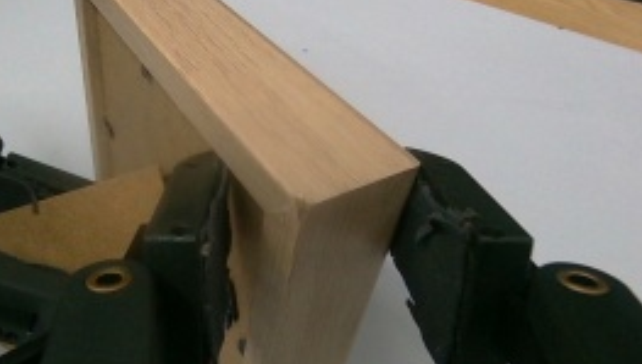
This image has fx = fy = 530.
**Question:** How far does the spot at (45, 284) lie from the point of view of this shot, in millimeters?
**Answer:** From the lens, the spot at (45, 284) is about 120 mm away.

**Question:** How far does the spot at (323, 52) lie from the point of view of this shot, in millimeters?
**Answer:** From the lens, the spot at (323, 52) is about 322 mm away.

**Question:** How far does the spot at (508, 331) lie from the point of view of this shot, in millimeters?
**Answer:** From the lens, the spot at (508, 331) is about 77 mm away.

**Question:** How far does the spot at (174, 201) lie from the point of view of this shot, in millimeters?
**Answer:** From the lens, the spot at (174, 201) is about 78 mm away.

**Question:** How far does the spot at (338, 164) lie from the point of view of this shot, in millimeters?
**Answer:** From the lens, the spot at (338, 164) is about 80 mm away.

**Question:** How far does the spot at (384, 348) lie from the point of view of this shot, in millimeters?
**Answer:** From the lens, the spot at (384, 348) is about 192 mm away.

